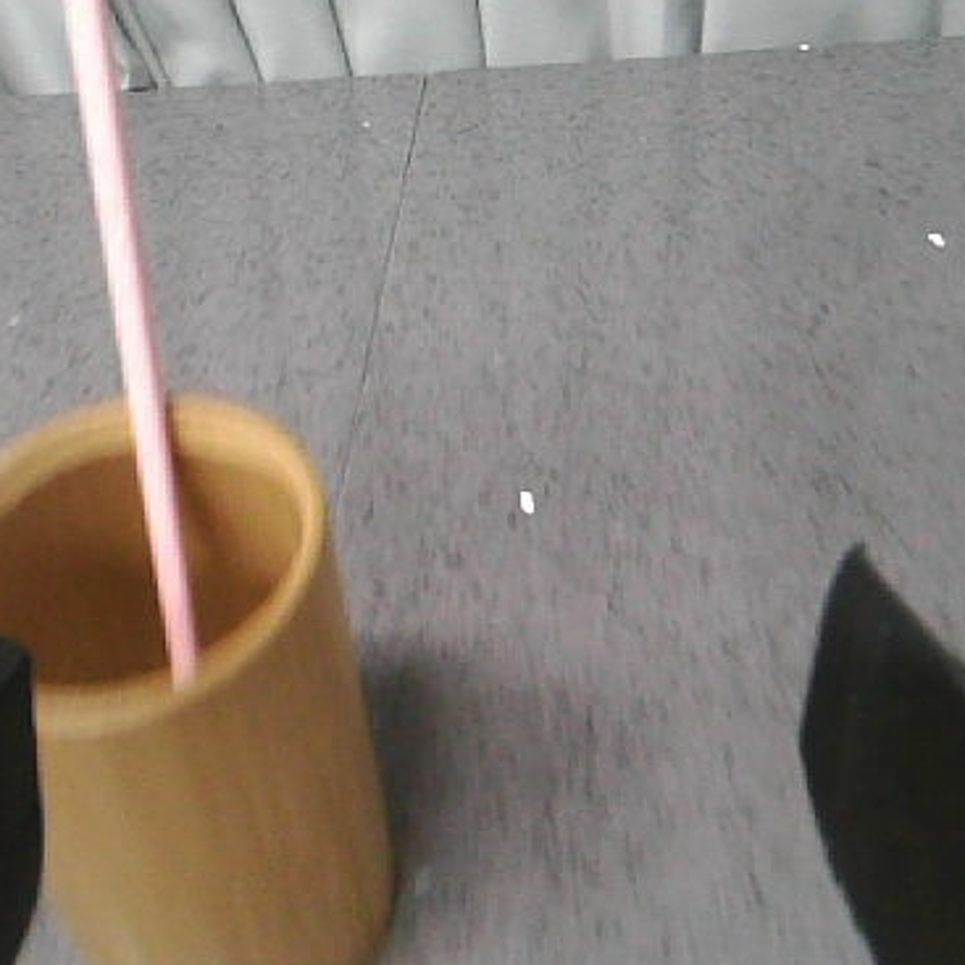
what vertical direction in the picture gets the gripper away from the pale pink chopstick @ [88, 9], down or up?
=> down
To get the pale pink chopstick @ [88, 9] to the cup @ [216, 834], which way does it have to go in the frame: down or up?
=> down
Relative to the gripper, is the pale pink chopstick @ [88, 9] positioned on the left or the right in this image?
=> left
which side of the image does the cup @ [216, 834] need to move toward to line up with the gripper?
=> right
